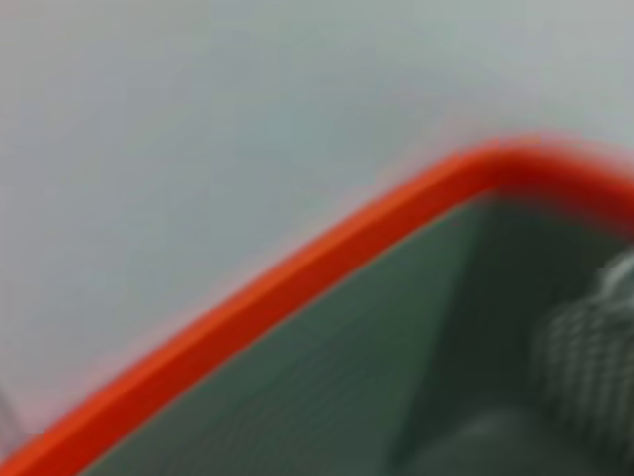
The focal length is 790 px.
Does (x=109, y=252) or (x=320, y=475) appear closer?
(x=109, y=252)

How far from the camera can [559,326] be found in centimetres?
42.4

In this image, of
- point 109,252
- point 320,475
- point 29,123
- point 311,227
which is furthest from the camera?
point 320,475

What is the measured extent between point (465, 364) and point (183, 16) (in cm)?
27.1

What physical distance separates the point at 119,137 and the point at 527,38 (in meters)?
0.22

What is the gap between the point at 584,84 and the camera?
0.45m

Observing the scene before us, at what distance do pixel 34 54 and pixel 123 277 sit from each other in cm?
9.3

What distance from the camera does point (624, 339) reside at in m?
0.40

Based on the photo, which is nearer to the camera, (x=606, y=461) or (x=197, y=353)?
(x=197, y=353)

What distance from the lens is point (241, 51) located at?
0.29 m

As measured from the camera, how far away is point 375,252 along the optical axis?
37.1 cm

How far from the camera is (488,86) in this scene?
1.286 ft

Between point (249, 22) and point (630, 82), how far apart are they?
280 mm

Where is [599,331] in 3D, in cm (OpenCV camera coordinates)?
(14.2, 4.7, 40.5)

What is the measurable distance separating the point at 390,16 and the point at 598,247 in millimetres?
147

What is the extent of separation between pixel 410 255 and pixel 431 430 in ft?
0.46

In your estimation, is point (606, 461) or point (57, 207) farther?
point (606, 461)

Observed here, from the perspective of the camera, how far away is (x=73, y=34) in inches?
9.88

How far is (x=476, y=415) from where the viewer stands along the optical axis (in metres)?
0.49

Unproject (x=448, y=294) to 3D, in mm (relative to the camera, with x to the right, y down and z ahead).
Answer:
(69, 30, 419)

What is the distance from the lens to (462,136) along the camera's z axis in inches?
15.57

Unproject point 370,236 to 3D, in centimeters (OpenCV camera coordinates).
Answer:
(2.5, -0.1, 36.4)

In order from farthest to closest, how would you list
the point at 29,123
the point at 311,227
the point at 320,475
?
the point at 320,475 > the point at 311,227 > the point at 29,123
